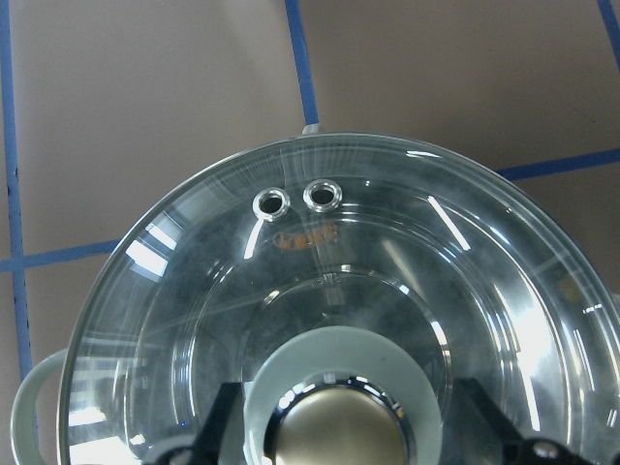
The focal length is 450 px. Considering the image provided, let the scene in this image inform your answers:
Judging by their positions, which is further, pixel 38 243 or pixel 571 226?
pixel 38 243

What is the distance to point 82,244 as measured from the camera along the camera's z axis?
0.345 meters

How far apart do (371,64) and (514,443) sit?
0.300 metres

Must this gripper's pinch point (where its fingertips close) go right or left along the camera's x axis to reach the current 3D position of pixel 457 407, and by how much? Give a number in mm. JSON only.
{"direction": "right", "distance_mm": 34}

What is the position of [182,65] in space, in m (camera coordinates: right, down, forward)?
(-0.107, -0.132, 0.360)

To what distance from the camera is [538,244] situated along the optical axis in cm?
18.3

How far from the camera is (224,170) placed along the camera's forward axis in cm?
20.1

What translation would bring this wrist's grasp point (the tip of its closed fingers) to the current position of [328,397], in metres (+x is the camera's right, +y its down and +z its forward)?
(-0.007, -0.011, -0.029)

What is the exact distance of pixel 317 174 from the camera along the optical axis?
0.198 meters

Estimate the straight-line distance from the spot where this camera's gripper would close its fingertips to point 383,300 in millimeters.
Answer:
66

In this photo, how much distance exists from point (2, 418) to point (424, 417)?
334 millimetres

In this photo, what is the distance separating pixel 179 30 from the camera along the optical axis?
36.5 cm

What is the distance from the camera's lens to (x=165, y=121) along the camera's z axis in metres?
0.354

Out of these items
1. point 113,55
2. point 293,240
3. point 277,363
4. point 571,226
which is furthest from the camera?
point 113,55

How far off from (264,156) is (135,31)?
0.810 feet

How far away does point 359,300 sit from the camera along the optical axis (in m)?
0.217

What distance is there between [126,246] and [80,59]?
0.814 feet

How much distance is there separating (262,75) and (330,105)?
60mm

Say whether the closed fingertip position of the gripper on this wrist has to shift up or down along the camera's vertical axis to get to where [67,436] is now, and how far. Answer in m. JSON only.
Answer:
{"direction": "down", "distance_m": 0.027}

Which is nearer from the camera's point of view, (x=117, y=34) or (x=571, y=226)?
(x=571, y=226)

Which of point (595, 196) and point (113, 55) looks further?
point (113, 55)

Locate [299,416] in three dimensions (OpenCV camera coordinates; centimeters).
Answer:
(-0.5, 5.5, 13.2)

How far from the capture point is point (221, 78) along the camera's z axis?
0.356 meters

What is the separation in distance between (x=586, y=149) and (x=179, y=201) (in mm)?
292

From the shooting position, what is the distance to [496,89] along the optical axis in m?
0.338

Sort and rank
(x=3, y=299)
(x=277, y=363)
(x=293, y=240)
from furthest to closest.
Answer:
(x=3, y=299), (x=293, y=240), (x=277, y=363)

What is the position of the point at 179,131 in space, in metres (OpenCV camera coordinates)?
(-0.107, -0.077, 0.352)
